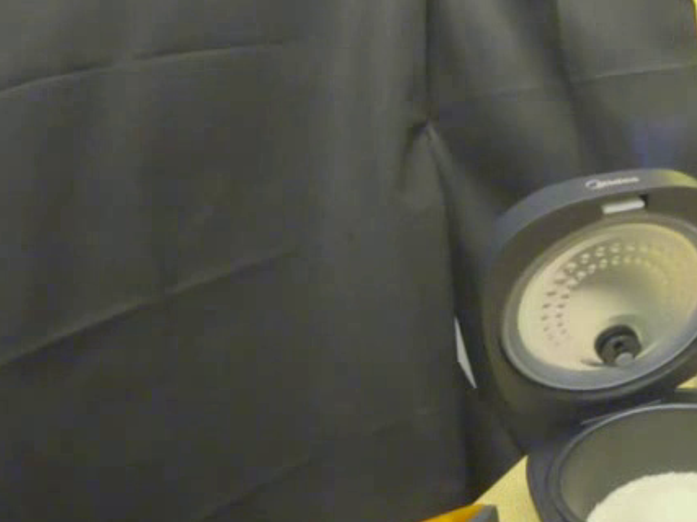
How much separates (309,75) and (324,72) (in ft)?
0.113

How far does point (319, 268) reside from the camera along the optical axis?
3.297 feet

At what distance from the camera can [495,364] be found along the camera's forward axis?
45.8 centimetres

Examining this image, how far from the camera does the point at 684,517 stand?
1.244 ft

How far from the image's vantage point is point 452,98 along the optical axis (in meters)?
1.040

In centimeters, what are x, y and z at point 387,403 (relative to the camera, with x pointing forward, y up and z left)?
(106.0, -33.0, -6.3)

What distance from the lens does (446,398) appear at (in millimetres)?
1117

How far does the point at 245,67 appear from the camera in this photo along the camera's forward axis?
926 millimetres

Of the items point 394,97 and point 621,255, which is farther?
point 394,97

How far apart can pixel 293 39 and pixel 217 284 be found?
525 mm

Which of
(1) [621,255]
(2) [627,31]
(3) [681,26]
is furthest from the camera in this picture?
(2) [627,31]

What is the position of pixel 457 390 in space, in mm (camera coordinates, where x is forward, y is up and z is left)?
(1131, -330, -231)

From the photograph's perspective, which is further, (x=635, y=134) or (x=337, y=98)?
(x=337, y=98)

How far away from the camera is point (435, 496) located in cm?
109.2

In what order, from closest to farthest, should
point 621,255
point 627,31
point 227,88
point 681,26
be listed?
point 621,255
point 681,26
point 627,31
point 227,88

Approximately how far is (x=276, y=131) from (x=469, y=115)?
0.397 m

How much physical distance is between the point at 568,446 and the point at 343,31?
949 mm

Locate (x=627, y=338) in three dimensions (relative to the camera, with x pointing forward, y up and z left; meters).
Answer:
(0.441, -0.088, -0.262)

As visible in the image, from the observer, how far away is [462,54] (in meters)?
0.995

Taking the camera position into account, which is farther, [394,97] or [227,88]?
[394,97]

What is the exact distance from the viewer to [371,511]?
40.55 inches

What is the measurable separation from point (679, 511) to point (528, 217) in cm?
37.3

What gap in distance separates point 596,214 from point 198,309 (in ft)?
2.398
